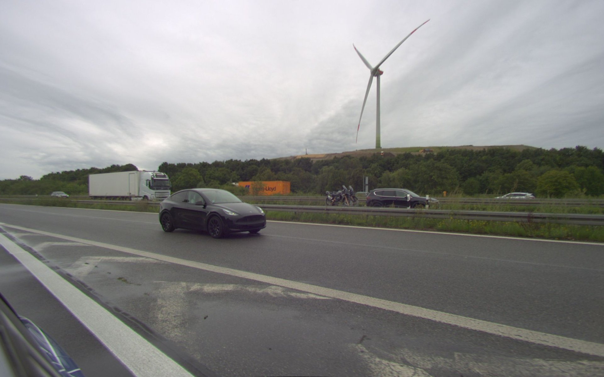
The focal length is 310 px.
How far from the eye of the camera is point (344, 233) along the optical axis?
34.5ft

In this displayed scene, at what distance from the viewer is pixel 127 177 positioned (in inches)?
1517

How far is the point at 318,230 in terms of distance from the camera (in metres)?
11.5

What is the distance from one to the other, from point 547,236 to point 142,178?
1501 inches

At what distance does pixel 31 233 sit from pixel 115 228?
103 inches

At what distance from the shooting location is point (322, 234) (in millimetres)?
10370

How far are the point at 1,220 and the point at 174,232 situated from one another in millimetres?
13030

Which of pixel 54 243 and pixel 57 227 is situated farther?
pixel 57 227

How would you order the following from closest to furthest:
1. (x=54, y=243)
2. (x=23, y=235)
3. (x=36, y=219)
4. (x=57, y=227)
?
1. (x=54, y=243)
2. (x=23, y=235)
3. (x=57, y=227)
4. (x=36, y=219)

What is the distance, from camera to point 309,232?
10.9 meters

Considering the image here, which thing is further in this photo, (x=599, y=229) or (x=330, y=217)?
(x=330, y=217)

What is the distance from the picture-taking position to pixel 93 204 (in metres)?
28.9

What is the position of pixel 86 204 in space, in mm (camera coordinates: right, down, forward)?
(-20087, 1564, 29887)

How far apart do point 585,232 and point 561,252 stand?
3115 mm

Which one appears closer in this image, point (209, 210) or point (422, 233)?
point (422, 233)

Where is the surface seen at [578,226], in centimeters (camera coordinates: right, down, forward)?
(866, 116, 968)

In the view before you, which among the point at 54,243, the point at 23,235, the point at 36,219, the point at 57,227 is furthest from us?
the point at 36,219

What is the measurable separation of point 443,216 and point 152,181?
36.5m

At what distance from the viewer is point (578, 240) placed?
8.80m

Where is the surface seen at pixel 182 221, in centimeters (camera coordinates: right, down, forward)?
(-411, 118, 1125)

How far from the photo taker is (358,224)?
13.3 m

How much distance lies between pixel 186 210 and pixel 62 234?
4.31 metres

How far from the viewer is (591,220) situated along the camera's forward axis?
30.6 ft
